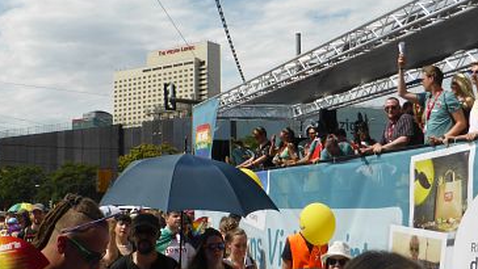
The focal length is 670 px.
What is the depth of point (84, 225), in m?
2.02
